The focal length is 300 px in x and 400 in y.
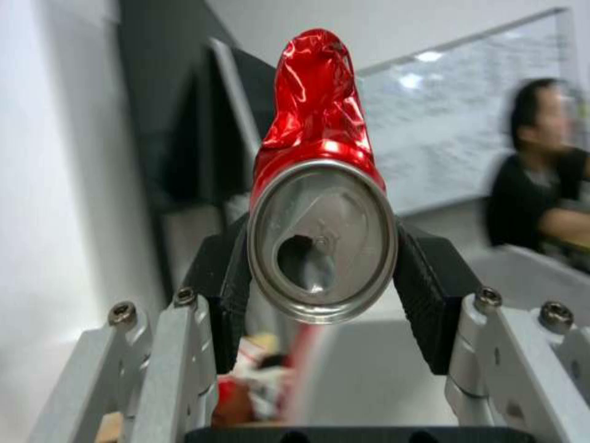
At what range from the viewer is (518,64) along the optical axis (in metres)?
2.044

